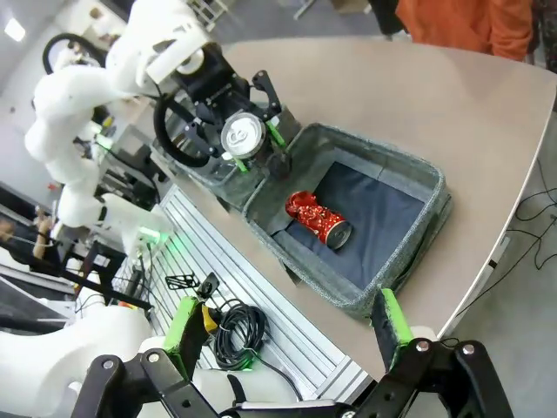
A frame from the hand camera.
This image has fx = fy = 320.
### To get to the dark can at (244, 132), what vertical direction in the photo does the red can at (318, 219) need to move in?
up

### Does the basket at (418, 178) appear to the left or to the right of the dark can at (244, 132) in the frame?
right

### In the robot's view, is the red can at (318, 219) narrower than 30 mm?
no

